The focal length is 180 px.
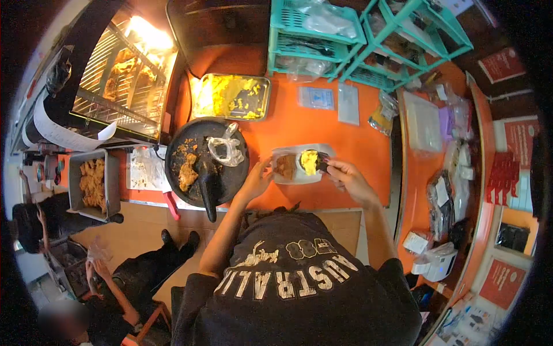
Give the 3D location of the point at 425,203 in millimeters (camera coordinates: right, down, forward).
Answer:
(797, 138, 676)

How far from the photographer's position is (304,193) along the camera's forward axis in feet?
2.378

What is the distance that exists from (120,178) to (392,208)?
2.257m

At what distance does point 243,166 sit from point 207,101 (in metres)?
0.300

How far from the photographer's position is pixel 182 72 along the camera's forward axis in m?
0.613

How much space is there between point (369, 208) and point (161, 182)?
775 mm

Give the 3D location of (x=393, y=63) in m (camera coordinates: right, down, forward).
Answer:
(0.533, -0.508, 0.531)

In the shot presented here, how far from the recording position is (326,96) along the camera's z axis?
70.4 cm

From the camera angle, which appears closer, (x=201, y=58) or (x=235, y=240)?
(x=235, y=240)

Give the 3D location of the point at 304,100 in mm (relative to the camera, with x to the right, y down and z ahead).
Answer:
(128, -325, 700)

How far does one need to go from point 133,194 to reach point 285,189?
737 mm

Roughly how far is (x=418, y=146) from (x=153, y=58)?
1209 mm

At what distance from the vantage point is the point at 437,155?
0.661 metres

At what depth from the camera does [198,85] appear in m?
0.646

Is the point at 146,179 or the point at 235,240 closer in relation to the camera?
the point at 235,240

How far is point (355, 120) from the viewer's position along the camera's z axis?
0.713 meters

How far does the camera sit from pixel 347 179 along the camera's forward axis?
39.6cm

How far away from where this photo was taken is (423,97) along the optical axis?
1.951ft

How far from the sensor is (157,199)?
66.5cm

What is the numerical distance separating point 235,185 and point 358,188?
43.5 centimetres
